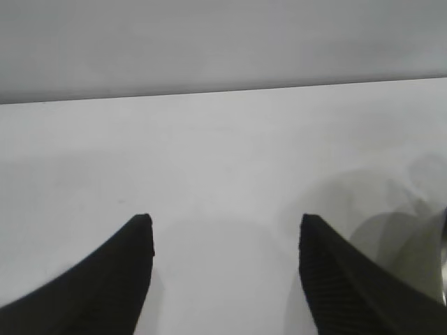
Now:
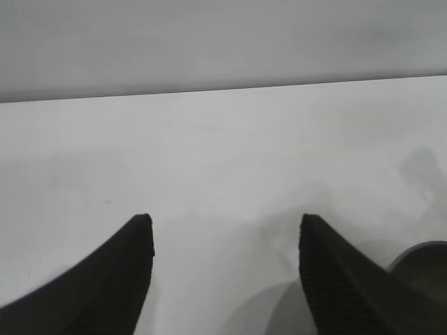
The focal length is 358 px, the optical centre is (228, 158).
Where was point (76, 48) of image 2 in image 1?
[87, 49]
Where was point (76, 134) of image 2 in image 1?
[85, 134]
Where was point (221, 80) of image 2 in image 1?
[229, 82]
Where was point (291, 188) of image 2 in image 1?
[298, 191]
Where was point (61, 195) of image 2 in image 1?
[70, 193]
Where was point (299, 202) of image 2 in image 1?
[305, 204]
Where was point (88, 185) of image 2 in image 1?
[96, 184]
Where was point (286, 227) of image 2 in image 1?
[292, 230]
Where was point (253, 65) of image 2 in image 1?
[262, 67]
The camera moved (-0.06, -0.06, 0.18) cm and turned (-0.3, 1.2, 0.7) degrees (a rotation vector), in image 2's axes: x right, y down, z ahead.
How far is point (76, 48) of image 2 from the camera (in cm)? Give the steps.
Same point in image 1: (87, 49)
Lens distortion: small
Corrected for the turn = (87, 49) rotated by (0.3, -1.2, -0.7) degrees = (77, 48)
Shift in x = 77 − 76 = 1 px, too small to triangulate
Depth by eye ≈ 30.6 cm
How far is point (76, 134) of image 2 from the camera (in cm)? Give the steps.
Same point in image 1: (85, 134)
Lens distortion: small
Corrected for the turn = (85, 134) rotated by (0.3, -1.2, -0.7) degrees = (76, 134)
Shift in x = 76 − 76 = 0 px, too small to triangulate
Depth by eye ≈ 29.2 cm
